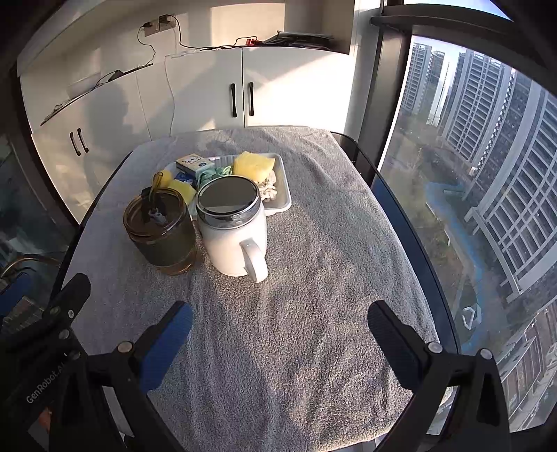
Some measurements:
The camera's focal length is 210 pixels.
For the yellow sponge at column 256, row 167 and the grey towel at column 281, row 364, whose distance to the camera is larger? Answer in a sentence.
The yellow sponge is deeper.
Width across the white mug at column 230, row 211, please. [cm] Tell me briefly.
7.9 centimetres wide.
